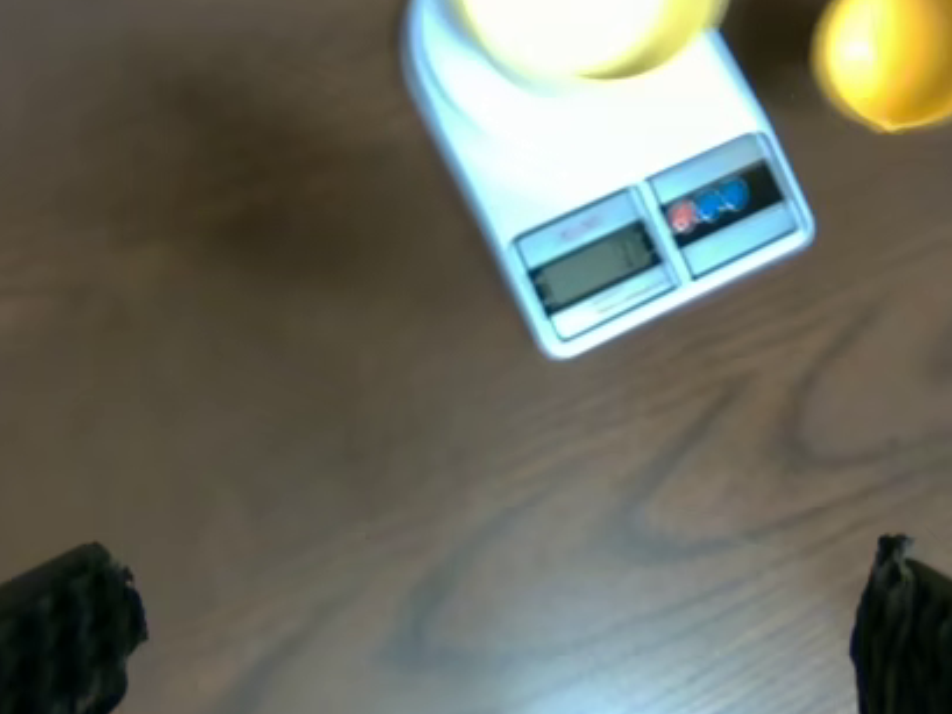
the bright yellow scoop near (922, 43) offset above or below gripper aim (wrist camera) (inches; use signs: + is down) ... -1.7
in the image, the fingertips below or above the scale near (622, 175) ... below
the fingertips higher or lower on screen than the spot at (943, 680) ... higher
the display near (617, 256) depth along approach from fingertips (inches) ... 10.7
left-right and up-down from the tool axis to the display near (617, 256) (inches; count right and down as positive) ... (+2.2, +2.2)
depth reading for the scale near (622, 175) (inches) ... 14.5
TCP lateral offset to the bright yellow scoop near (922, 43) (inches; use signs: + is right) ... +6.7
